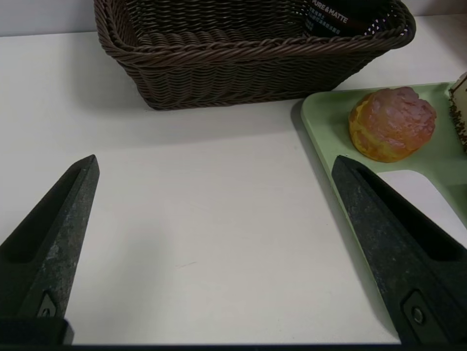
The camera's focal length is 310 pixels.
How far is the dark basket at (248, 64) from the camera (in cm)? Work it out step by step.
Real size ≈ 25.0 cm
Edges: (108, 55), (382, 55)
Apparent size = 382 - 108 = 274 px
Distance = focal length × real size / apparent size = 310 × 25.0 / 274 = 28.3 cm
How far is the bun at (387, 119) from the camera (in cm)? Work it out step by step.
Real size ≈ 7.1 cm
Edges: (369, 93), (412, 153)
Apparent size = √((412 - 369)² + (153 - 93)²) = 74 px
Distance = focal length × real size / apparent size = 310 × 7.1 / 74 = 29.7 cm
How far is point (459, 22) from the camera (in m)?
0.475
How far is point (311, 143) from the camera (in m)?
0.333
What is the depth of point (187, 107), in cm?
35.0
